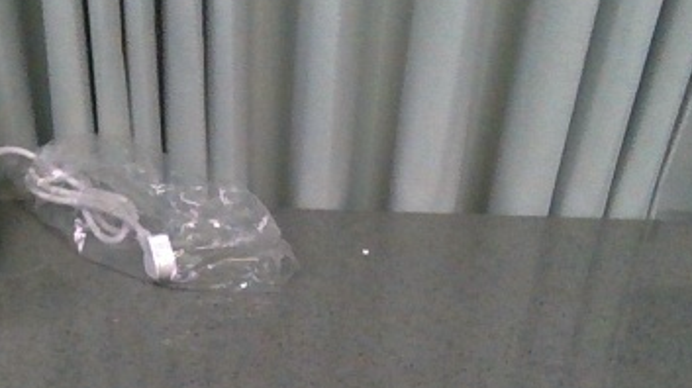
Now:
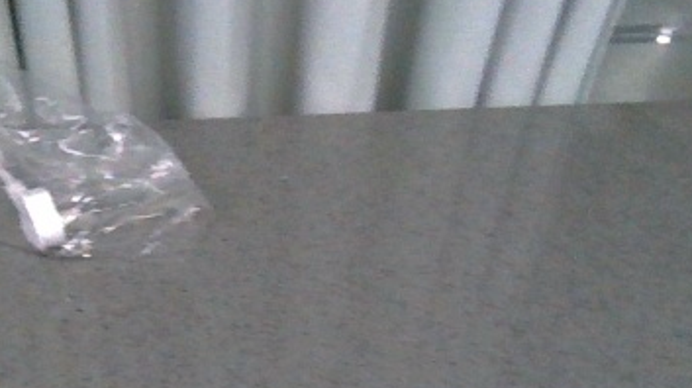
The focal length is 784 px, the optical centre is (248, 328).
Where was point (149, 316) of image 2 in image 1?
[234, 331]
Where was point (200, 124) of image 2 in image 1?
[304, 212]
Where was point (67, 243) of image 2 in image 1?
[176, 274]
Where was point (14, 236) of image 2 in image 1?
[137, 270]
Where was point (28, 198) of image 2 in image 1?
[151, 239]
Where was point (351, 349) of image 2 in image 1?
[398, 369]
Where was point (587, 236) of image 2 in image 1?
[633, 312]
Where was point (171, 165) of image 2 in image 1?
[267, 223]
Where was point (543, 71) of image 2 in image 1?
[611, 190]
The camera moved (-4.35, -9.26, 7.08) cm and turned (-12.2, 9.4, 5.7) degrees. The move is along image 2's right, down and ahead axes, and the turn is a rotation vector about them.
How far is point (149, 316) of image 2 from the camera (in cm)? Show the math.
Same point in image 1: (234, 331)
Lens distortion: small
Without the rotation = (234, 331) rotated by (12.2, -9.4, -5.7) degrees = (94, 168)
Parallax in y = 168 - 316 = -148 px
Pixels from centre = 168 - 328 = -160 px
Depth = (focal length × move down - pixels from centre × move ahead) / parallax = (784 × (-9.26) - (-160) × 7.08) / (-148) = (-7259.84 - (-1132.8)) / (-148) = -6127.04 / (-148) = 41.4 cm
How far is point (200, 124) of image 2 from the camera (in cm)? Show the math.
Same point in image 1: (304, 212)
Lens distortion: small
Without the rotation = (304, 212) rotated by (12.2, -9.4, -5.7) degrees = (153, 34)
Parallax in y = 34 - 124 = -90 px
Pixels from centre = 34 - 328 = -294 px
Depth = (focal length × move down - pixels from centre × move ahead) / parallax = (784 × (-9.26) - (-294) × 7.08) / (-90) = (-7259.84 - (-2081.52)) / (-90) = -5178.32 / (-90) = 57.5 cm
